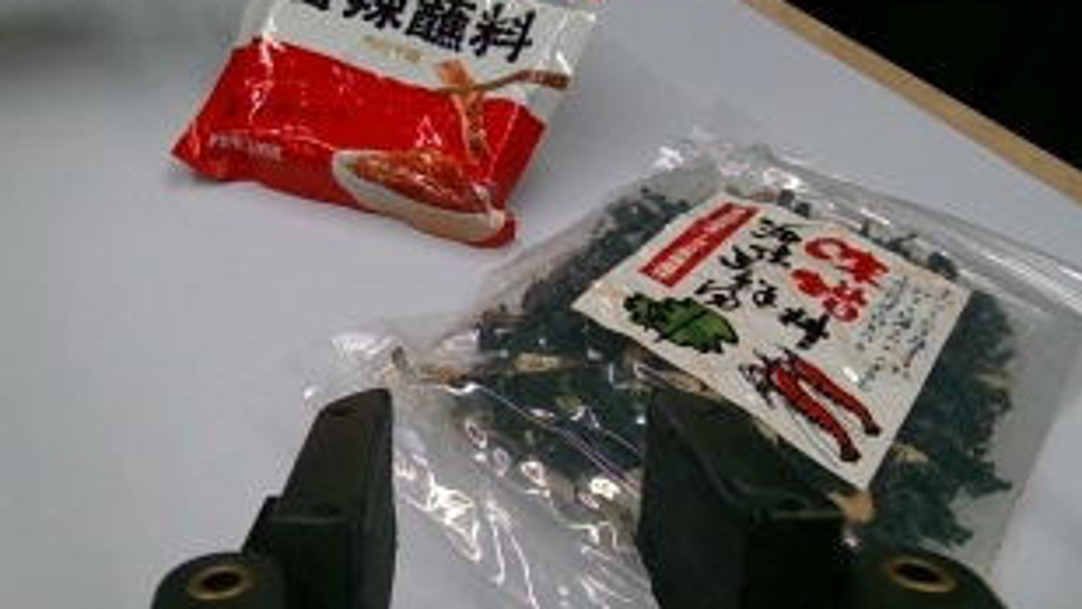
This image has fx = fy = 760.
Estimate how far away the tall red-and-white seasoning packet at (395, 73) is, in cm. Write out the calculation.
Physical size ~ 14.5 cm
Opposite edges: (239, 33), (551, 113)
Apparent size = sqrt((551 - 239)**2 + (113 - 33)**2) = 322 px
Distance from the camera = focal length * physical size / apparent size = 760 * 14.5 / 322 = 34.2 cm
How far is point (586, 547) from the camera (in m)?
0.202
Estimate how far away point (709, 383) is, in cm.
22.5
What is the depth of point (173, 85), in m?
0.379
